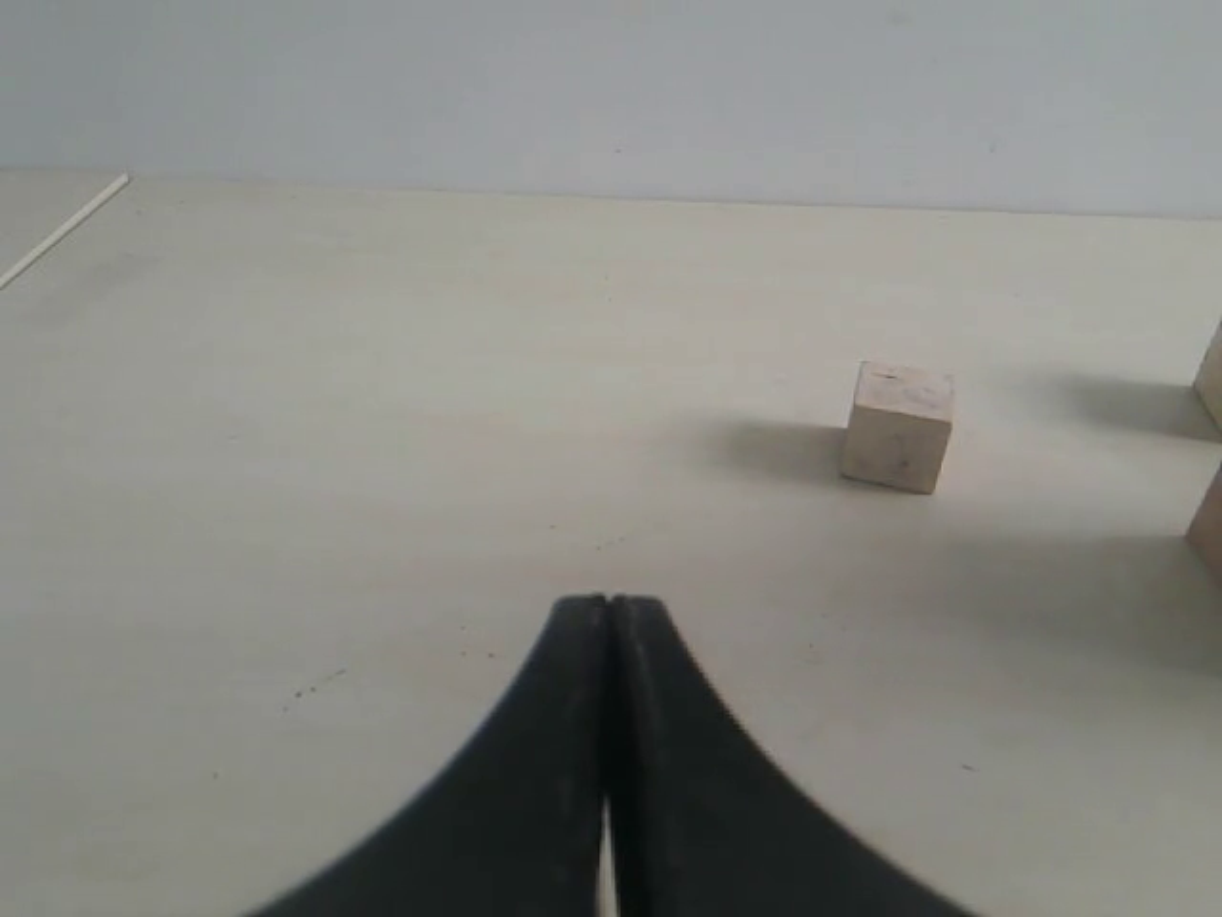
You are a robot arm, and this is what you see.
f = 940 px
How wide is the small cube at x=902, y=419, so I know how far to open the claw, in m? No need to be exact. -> Approximately 0.04 m.
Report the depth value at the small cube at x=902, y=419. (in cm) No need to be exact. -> The camera is 39 cm from the small cube at x=902, y=419.
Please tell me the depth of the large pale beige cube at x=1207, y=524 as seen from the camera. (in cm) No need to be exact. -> The large pale beige cube at x=1207, y=524 sits about 38 cm away.
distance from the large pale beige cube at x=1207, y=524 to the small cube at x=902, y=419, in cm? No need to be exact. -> About 12 cm apart.
